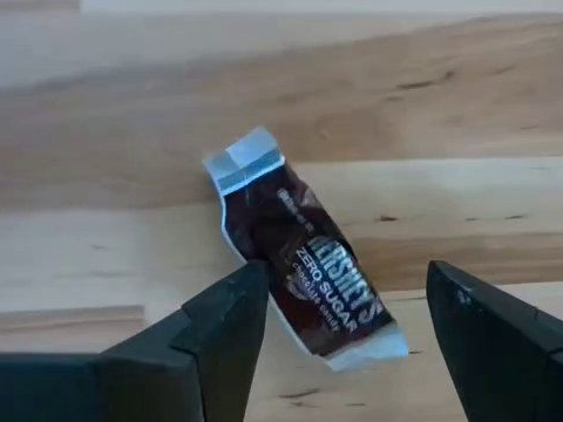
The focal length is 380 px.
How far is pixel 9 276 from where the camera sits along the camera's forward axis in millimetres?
130

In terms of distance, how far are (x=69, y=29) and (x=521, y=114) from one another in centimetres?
14.0

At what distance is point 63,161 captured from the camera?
4.83 inches

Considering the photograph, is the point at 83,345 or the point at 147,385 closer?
the point at 147,385

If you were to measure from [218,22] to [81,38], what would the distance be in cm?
4.0

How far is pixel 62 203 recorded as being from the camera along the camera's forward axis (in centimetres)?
12.5

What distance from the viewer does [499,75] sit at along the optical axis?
0.11 meters

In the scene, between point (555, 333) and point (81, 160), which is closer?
point (555, 333)

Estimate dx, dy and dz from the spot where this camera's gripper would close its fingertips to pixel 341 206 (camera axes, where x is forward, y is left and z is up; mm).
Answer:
(15, 1, 21)

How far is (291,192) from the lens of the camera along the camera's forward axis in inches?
4.26

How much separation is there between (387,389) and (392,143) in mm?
89

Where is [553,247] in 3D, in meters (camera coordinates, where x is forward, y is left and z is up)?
(0.124, -0.095, -0.013)

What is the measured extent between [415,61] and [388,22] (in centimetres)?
1.4

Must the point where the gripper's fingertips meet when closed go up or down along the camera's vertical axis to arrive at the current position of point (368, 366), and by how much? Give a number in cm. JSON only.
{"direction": "down", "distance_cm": 3.6}

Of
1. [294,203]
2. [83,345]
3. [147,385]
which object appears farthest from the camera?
[83,345]

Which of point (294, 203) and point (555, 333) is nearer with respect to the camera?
point (555, 333)

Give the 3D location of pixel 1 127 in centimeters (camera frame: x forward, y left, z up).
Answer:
(12.1, 8.3, 2.5)

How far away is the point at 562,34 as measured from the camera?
0.366 feet

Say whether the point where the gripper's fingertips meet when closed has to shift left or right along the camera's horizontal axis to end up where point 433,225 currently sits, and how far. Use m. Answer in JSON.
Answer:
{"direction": "right", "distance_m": 0.031}

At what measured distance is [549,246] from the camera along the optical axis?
124mm

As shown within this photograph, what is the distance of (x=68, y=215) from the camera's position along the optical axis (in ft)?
0.41

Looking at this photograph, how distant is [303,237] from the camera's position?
0.11 metres

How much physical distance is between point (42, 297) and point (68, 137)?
2.10 inches

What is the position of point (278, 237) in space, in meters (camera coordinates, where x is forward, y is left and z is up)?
(0.109, 0.001, -0.008)

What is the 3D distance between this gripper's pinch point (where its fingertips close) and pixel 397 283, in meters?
0.03

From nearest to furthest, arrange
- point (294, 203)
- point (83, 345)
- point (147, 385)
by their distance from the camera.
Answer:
point (147, 385) < point (294, 203) < point (83, 345)

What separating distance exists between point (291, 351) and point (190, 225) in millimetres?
56
